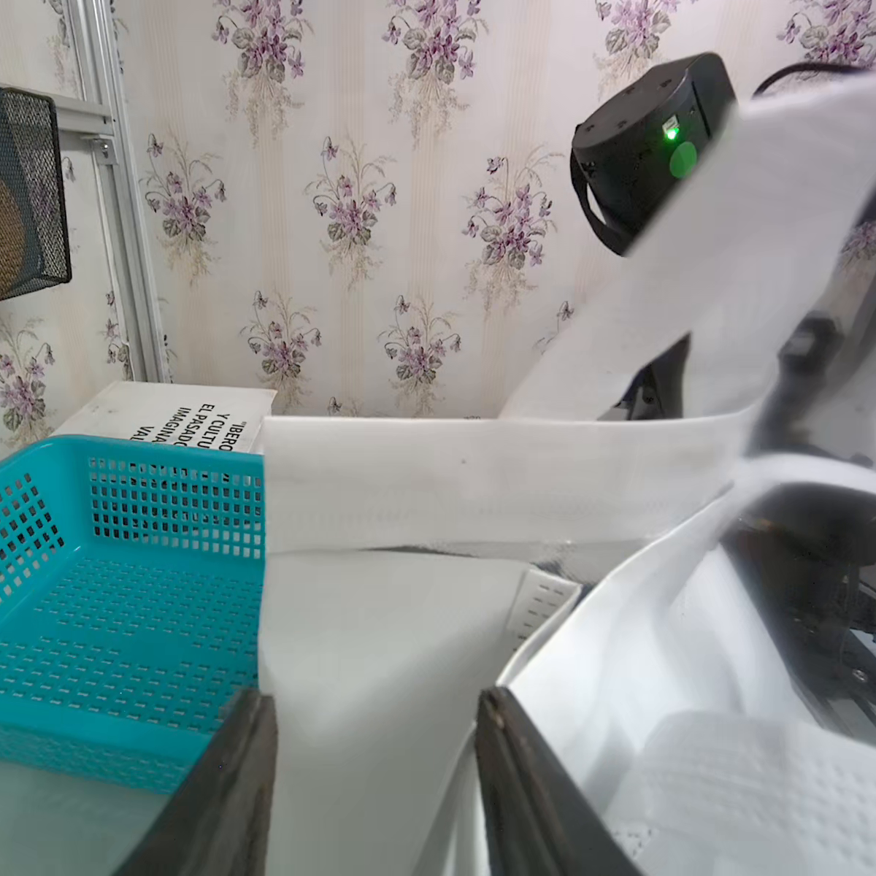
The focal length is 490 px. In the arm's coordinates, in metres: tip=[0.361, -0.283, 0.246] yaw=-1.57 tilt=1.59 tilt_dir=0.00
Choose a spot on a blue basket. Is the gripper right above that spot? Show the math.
Blue basket: pixel (34, 628)
Going straight down, the gripper lands: below the picture
Offset right in the picture ≈ -0.277 m
Offset up in the picture ≈ 0.241 m
Picture right, in the arm's axes = (cos(yaw), sin(yaw)) = (cos(-1.57), sin(-1.57)) = (0.001, -1.000)
Picture up, in the arm's axes = (-sin(yaw), cos(yaw)) = (1.000, 0.001)
Move = offset right · picture right + offset up · picture up = -0.277 · (0.001, -1.000) + 0.241 · (1.000, 0.001) = (0.241, 0.277) m
Target = tip + move = (0.361, -0.283) + (0.241, 0.277) = (0.602, -0.006) m
Distance to move = √(0.241² + 0.277²) = 0.367 m
Lined up (within 0.02 m)? 0.367 ≥ 0.02, so no
